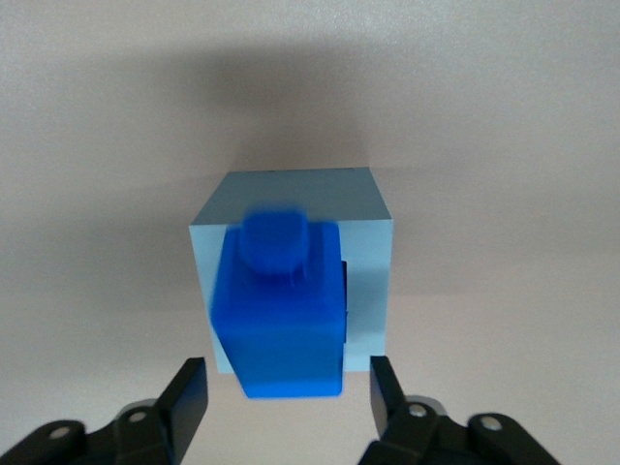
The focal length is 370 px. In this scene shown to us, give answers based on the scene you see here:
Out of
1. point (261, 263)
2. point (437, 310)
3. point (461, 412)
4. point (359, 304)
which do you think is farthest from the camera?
point (461, 412)

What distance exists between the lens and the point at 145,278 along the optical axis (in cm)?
27.1

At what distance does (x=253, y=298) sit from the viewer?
12.7cm

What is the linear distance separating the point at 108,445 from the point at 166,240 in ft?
0.584

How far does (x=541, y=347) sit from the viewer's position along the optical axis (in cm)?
29.8

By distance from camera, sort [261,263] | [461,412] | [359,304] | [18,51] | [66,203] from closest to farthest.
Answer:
[261,263] → [359,304] → [18,51] → [66,203] → [461,412]

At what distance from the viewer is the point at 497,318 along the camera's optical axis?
28.6 cm

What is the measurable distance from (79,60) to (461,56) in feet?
0.702

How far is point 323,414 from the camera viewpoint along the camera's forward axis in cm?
33.3

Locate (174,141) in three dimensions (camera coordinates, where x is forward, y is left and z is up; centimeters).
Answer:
(22.8, 8.5, 5.6)

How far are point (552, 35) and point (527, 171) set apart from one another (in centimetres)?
7.7

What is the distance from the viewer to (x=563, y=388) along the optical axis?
1.048 ft

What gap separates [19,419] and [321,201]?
0.361 m

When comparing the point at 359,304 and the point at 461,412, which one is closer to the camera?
the point at 359,304

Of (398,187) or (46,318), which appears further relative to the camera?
(46,318)

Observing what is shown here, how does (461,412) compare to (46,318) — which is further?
(461,412)

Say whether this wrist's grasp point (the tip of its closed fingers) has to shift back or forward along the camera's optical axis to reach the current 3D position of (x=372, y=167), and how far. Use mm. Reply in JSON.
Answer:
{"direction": "forward", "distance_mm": 79}

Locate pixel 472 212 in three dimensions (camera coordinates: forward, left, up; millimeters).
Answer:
(247, -105, 14)

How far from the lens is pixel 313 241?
14.7 centimetres

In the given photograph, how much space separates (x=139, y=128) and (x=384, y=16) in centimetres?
15.5

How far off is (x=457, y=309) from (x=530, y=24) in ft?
0.622

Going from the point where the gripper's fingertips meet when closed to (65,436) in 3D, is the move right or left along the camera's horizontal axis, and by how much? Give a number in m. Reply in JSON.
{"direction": "left", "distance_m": 0.055}

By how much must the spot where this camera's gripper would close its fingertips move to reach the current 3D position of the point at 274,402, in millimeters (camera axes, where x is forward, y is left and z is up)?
(171, 25, -95)

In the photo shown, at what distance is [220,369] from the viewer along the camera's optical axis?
20.0cm

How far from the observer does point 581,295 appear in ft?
0.909

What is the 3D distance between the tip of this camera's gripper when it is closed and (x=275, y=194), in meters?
0.085

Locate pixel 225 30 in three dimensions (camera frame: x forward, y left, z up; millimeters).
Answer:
(201, 48, 110)
